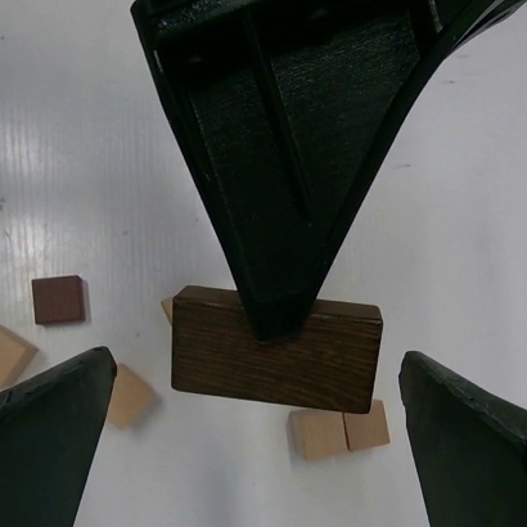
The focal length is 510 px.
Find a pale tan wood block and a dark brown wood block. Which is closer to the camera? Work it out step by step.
Pale tan wood block: at (318, 429), depth ≈ 33.9 cm
Dark brown wood block: at (323, 370), depth ≈ 14.4 cm
Compare the depths: 14.4 < 33.9
Answer: dark brown wood block
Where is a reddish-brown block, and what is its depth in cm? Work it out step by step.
Position in the image: (58, 294)
Edges: (33, 302), (84, 297)
Size in pixels = √((84 - 33)² + (302 - 297)²) = 51 px
Actual size ≈ 3.2 cm
Distance = focal length · actual size / size in pixels = 510 · 3.2 / 51 = 32.0 cm
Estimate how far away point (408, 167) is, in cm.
40.4
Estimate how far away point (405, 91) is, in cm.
11.6
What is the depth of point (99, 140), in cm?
35.7
